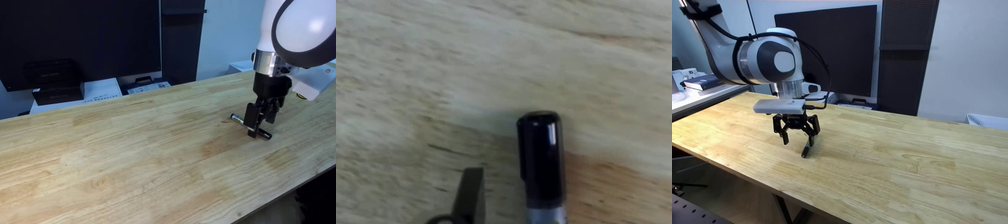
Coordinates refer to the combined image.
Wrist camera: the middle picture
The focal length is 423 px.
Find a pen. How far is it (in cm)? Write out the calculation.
Location: (544, 161)
Endpoints: (525, 195), (563, 192)
Size in pixels = √((563 − 525)² + (195 − 192)²) = 38 px
Real size ≈ 1.6 cm
Distance = focal length × real size / size in pixels = 423 × 1.6 / 38 = 17.8 cm
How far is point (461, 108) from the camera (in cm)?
18.8
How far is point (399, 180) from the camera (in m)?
0.194
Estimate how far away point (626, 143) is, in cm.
19.0
